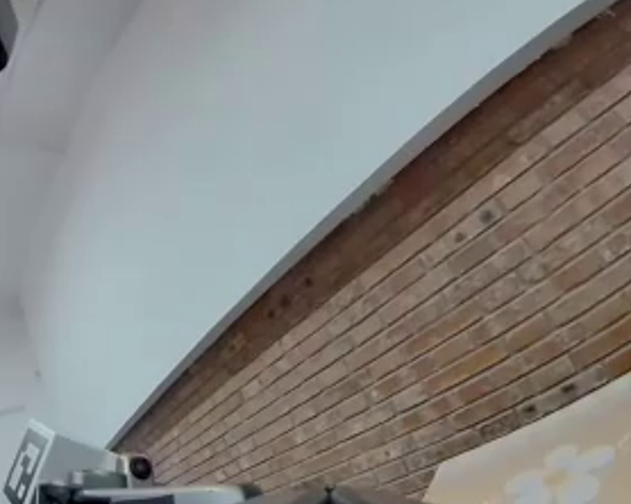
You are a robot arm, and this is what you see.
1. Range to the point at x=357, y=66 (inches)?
34.5 in.
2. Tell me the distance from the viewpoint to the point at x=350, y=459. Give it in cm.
96.8 cm.
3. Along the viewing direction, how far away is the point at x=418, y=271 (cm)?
89.7 cm.
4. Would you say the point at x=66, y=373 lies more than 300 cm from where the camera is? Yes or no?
No.
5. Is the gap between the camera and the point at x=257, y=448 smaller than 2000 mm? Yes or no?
Yes.
